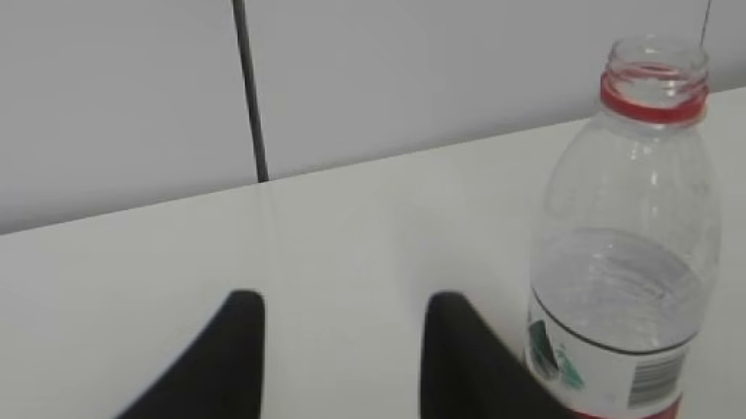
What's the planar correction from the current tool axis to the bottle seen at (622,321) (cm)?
Shift 9.2 cm right and 6.6 cm down.

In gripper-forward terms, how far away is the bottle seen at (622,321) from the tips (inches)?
That'd be 3.9 in.

